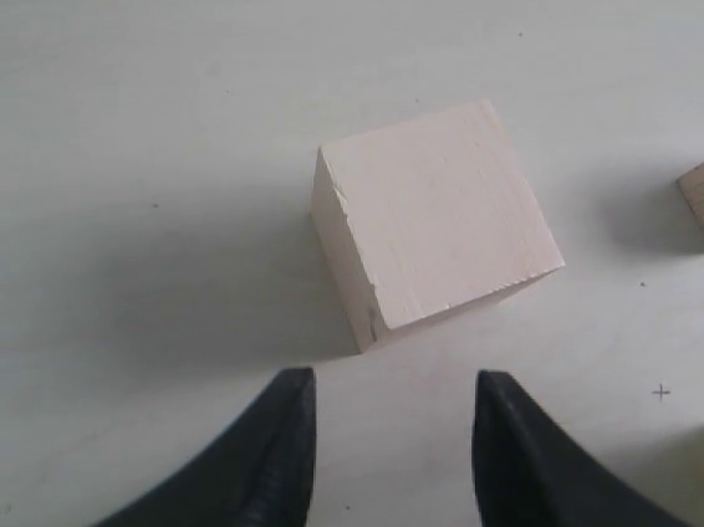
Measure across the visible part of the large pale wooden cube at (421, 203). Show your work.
Physical size ≈ 8.1 cm
Endpoints: (390, 126), (463, 309)
Size in the image = √((463 − 390)² + (309 − 126)²) = 197 px
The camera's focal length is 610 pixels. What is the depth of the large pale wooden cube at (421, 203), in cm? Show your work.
Depth = focal length × physical size / size in the image = 610 × 8.1 / 197 = 25.1 cm
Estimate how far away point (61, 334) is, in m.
0.280
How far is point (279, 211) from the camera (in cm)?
31.5
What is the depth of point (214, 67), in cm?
33.1
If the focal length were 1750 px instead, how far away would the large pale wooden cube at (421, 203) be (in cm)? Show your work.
Depth = focal length × physical size / size in the image = 1750 × 8.1 / 197 = 72.0 cm
